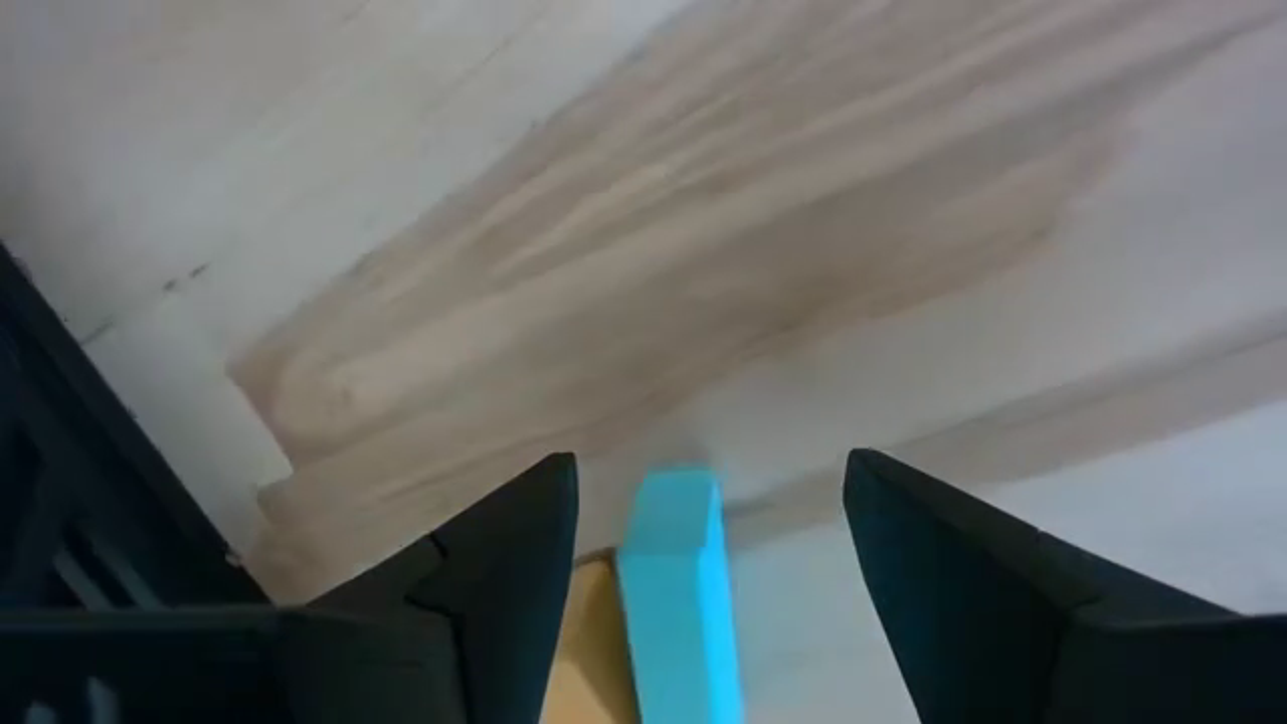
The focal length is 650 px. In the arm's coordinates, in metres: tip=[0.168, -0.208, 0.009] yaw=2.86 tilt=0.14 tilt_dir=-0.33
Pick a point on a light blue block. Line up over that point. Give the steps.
Light blue block: pixel (672, 562)
Spot straight below the gripper: (716, 425)
Error right in the image ~ -0.006 m
Error up in the image ~ -0.011 m
Image right, in the arm's axes = (cos(yaw), sin(yaw)) = (cos(2.86), sin(2.86)) = (-0.961, 0.278)
Image up, in the arm's axes = (-sin(yaw), cos(yaw)) = (-0.278, -0.961)
Move = error right * image right + error up * image up = -0.006 * (-0.961, 0.278) + (-0.011) * (-0.278, -0.961) = (0.009, 0.009) m
Target = tip + move = (0.168, -0.208) + (0.009, 0.009) = (0.177, -0.199) m
Distance to move = sqrt(0.009**2 + 0.009**2) = 0.013 m
Lined up already (within 0.02 m)? 0.013 < 0.02, so yes
